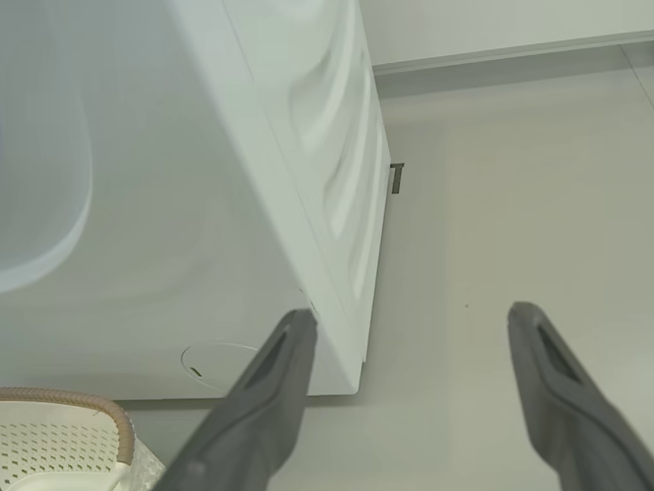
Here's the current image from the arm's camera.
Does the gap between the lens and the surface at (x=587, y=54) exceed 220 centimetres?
No
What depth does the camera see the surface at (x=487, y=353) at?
Around 51.7 centimetres
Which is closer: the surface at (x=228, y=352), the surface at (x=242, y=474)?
The surface at (x=242, y=474)
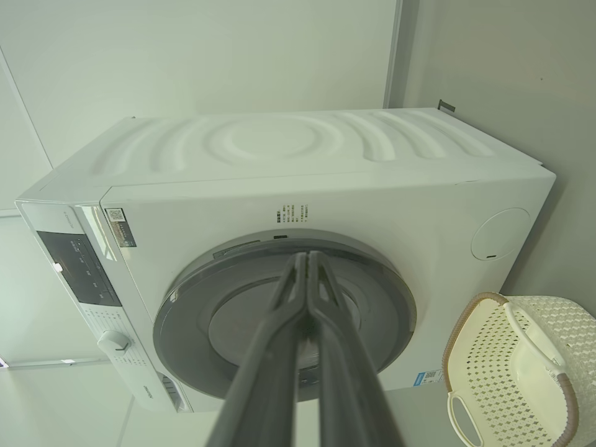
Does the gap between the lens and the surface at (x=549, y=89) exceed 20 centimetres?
Yes
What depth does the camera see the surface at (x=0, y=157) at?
Around 87.1 centimetres
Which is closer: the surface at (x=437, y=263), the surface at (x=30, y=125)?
The surface at (x=437, y=263)
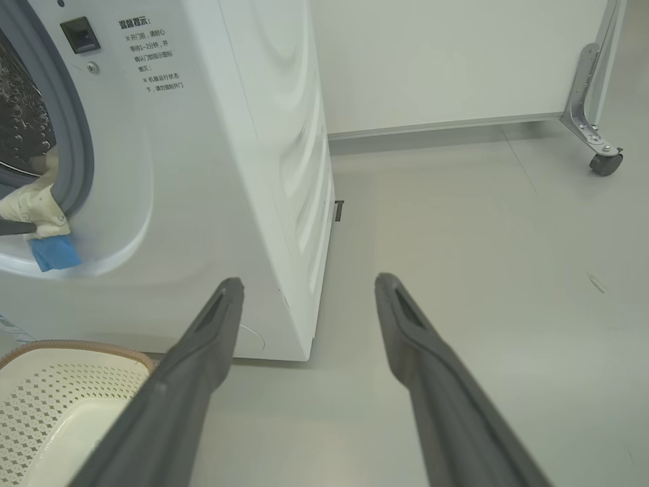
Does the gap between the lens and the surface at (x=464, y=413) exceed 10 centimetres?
No
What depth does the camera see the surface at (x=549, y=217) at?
Around 68.2 centimetres
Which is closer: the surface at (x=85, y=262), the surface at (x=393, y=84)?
The surface at (x=85, y=262)
